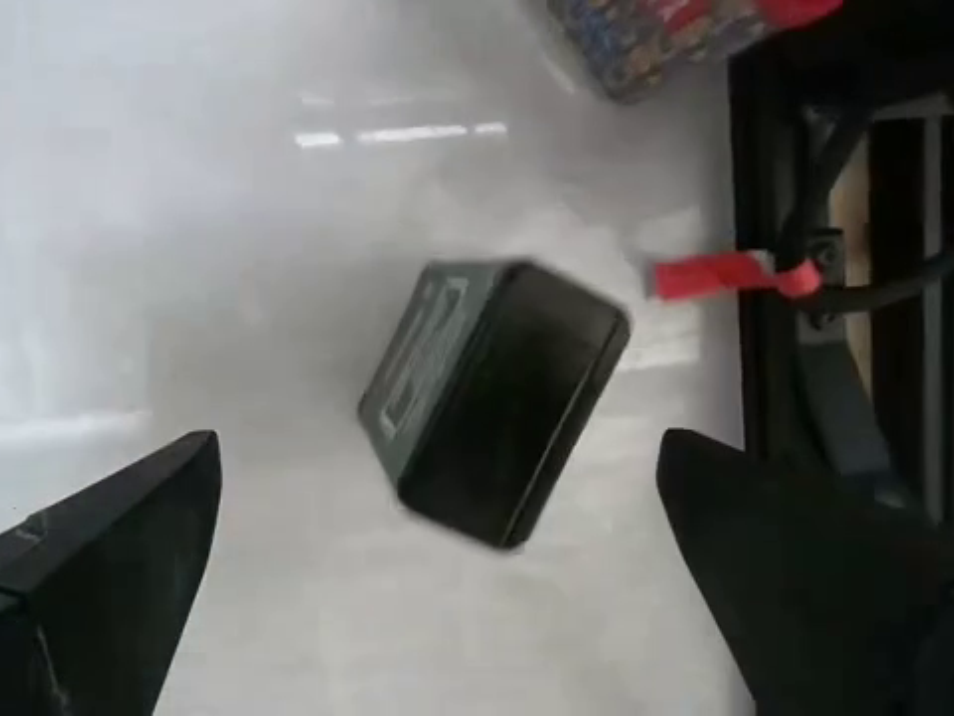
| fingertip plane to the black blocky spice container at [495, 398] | 0.03 meters |
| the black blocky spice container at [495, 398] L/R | Right |
